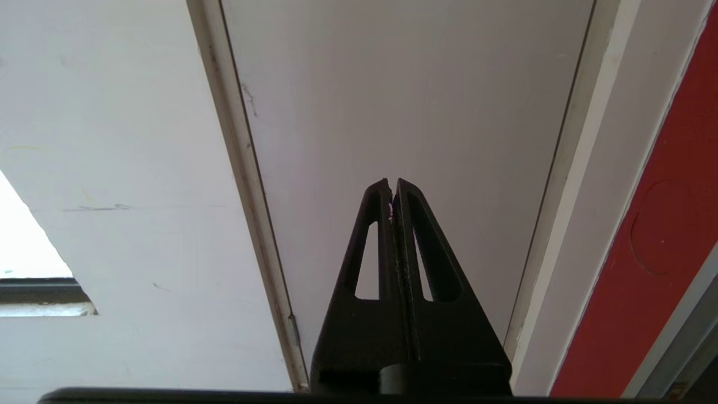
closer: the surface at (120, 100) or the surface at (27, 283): The surface at (120, 100)
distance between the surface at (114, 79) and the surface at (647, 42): 748 millimeters
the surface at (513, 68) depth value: 533 millimeters
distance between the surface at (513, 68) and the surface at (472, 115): 88 millimeters
